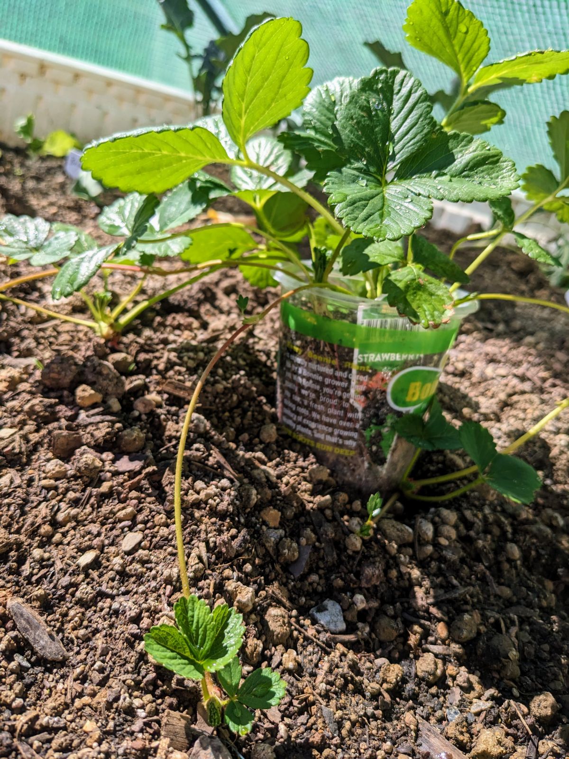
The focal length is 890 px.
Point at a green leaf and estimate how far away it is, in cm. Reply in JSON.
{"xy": [406, 160], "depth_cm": 37.5}
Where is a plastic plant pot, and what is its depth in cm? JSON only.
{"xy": [356, 379], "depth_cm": 41.7}
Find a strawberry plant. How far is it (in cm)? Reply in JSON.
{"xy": [217, 657], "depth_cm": 32.8}
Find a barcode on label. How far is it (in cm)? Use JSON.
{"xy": [390, 324], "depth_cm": 40.5}
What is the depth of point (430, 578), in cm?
41.7
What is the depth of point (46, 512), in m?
0.383
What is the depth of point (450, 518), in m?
0.437
